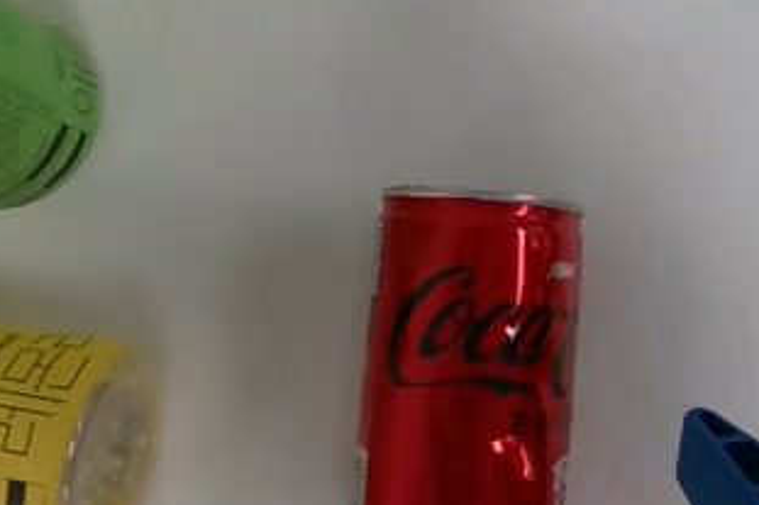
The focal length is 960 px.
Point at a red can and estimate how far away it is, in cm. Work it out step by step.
Location: (472, 333)
Edges: (362, 410), (569, 428)
Span in pixels = sqrt((569 - 362)^2 + (428 - 410)^2) = 208 px
True span ≈ 4.9 cm
Distance from the camera = focal length * true span / span in pixels = 960 * 4.9 / 208 = 22.6 cm
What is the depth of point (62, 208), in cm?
30.0
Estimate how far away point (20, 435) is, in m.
0.23
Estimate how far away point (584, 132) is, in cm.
27.1
